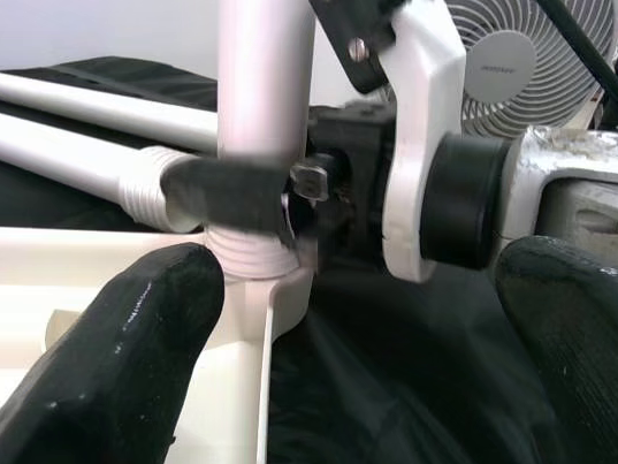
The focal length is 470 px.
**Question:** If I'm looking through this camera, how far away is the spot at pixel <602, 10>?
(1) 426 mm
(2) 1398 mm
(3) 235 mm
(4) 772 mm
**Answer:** (1)

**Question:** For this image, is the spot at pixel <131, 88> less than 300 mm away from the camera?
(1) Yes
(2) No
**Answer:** (2)

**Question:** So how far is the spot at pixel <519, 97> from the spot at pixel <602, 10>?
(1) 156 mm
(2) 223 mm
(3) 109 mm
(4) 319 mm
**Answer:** (3)

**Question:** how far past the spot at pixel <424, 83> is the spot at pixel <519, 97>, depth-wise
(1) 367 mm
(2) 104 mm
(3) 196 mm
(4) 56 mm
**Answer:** (1)

